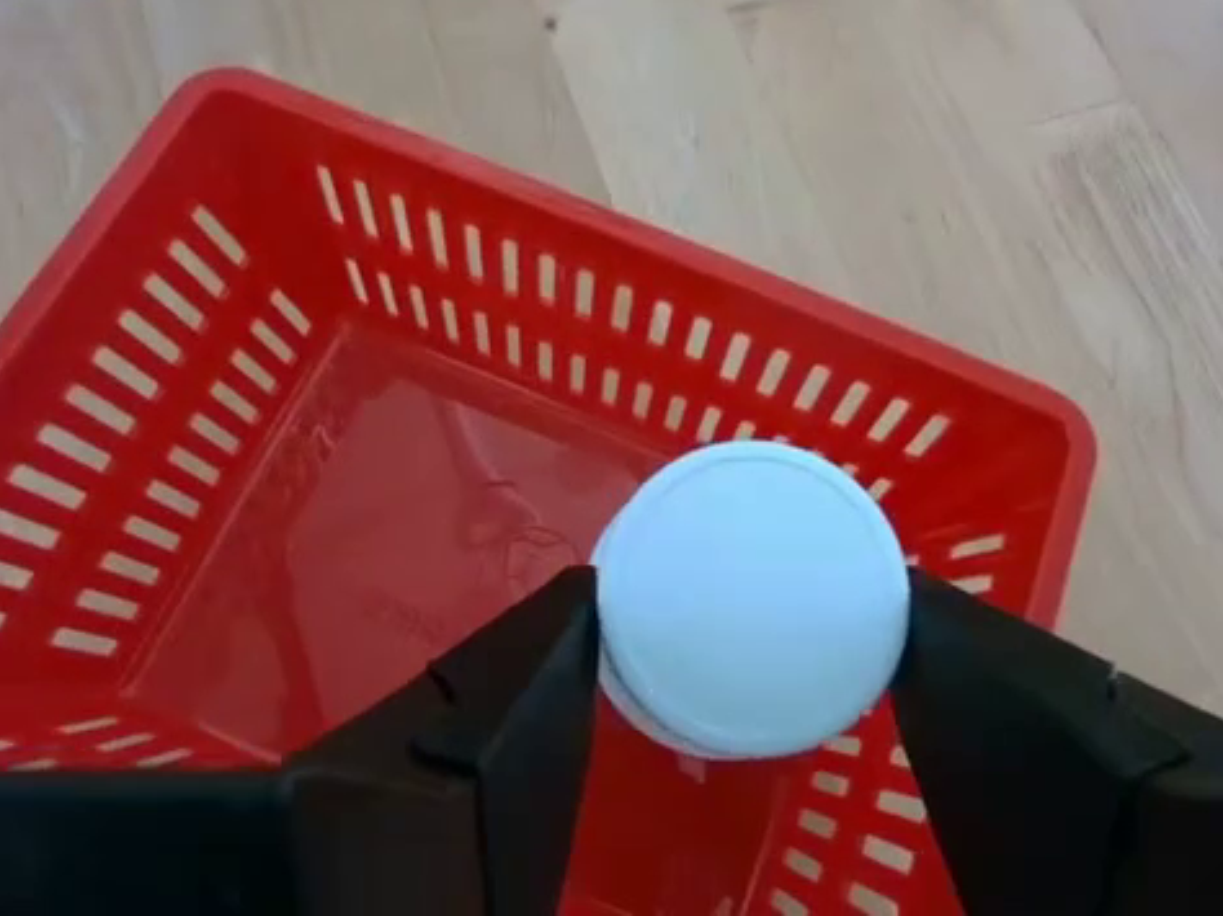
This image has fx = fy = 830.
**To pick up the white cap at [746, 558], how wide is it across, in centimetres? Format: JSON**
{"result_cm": 3.6}

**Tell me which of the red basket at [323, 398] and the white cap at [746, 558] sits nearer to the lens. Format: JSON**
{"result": "white cap"}

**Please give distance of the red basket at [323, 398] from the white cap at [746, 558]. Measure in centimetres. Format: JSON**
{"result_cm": 11.2}

